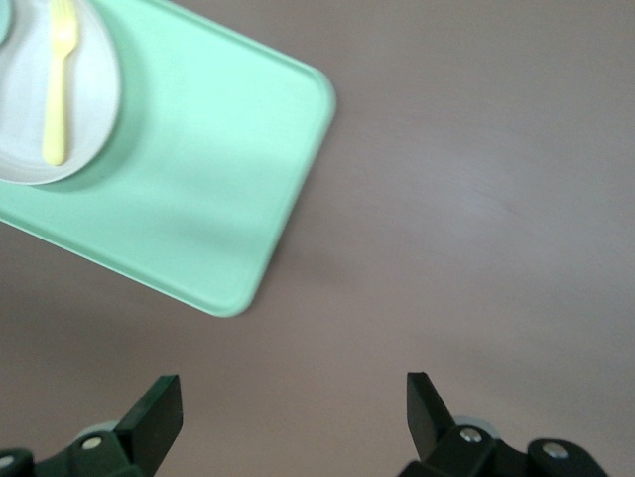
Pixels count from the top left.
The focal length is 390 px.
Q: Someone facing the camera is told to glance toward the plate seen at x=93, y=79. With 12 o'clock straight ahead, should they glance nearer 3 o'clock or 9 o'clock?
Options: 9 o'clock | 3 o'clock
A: 3 o'clock
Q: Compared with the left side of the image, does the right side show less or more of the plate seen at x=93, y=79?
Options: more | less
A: less
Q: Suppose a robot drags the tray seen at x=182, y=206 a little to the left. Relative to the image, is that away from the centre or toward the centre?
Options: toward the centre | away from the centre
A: away from the centre
